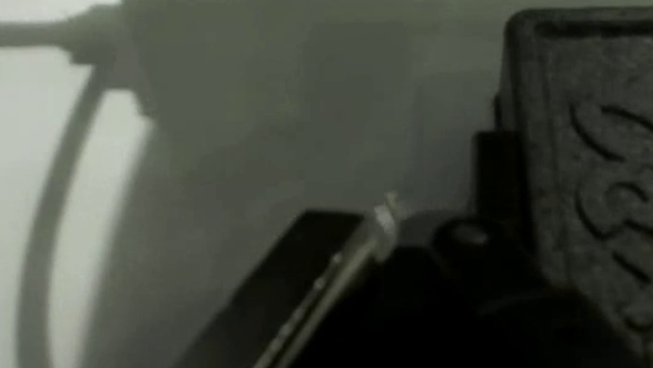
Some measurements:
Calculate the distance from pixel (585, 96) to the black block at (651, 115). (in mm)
About 12mm.

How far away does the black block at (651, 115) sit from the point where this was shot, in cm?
About 15cm.

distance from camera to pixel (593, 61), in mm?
About 160mm.

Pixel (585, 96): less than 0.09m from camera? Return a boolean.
False

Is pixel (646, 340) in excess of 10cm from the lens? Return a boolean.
True

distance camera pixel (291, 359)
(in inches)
About 4in.

